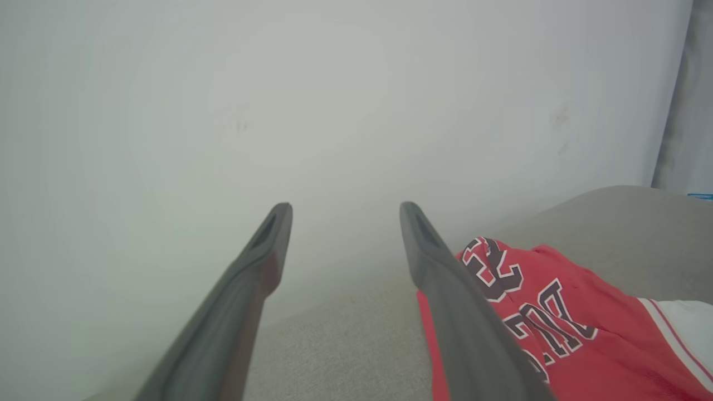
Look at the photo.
Can you tell how far the spot at [225, 106] is from the camera in centimetres? Answer: It's about 42.3cm away.
Can you tell how far the spot at [645, 233] is from the camera in centimetres? Answer: It's about 38.5cm away.
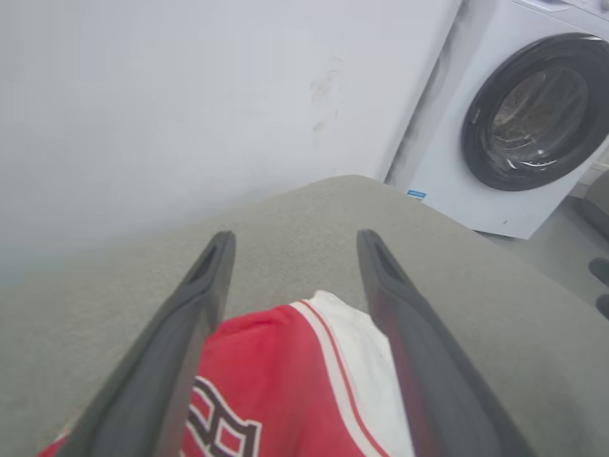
Can you tell how far the spot at [74, 172] is from the camera in centimetres? Answer: It's about 38.2cm away.
Can you tell how far the spot at [492, 329] is from the camera in centimetres? Answer: It's about 33.6cm away.
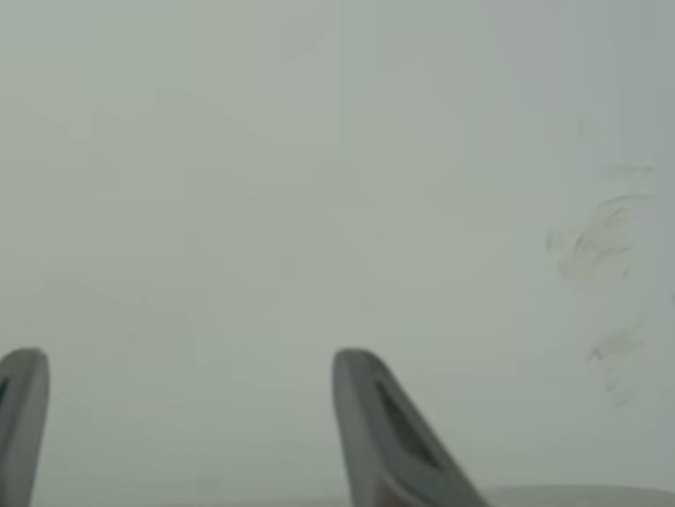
Can you tell how far the pale wall near [186, 101] is from the camera in centimetres? Answer: It's about 55.2cm away.
Can you tell how far the spot at [461, 5] is from the camera in centimetres? Answer: It's about 57.6cm away.
